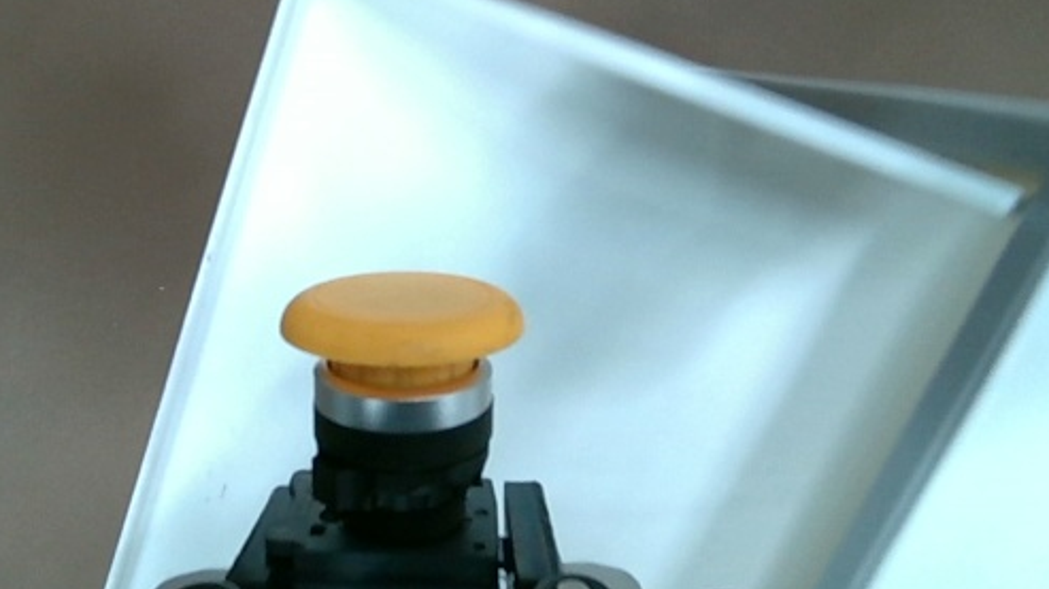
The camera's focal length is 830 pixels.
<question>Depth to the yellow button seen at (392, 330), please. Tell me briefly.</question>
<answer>12.6 cm, roughly.</answer>
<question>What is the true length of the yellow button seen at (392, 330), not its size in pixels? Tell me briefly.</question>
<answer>Approximately 3.7 cm.</answer>
